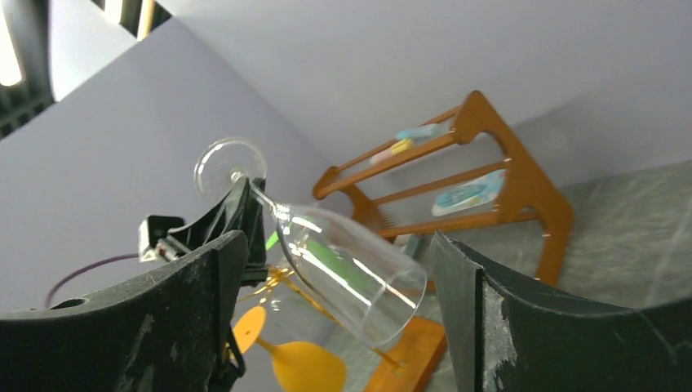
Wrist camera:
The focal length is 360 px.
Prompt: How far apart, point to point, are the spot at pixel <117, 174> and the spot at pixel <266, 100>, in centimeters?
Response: 43.6 cm

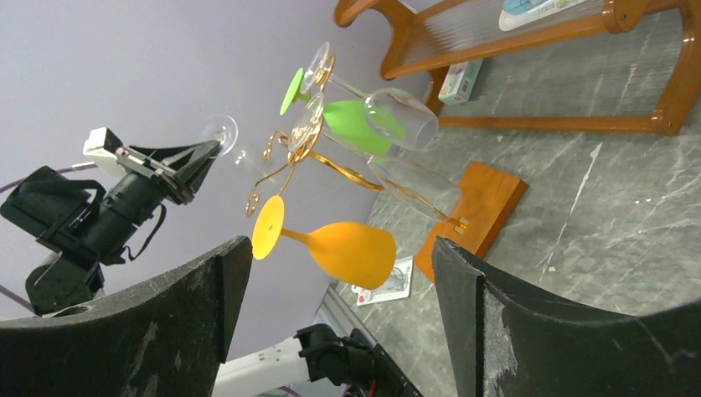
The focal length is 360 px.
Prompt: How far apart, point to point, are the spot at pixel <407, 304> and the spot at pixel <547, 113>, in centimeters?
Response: 39.8 cm

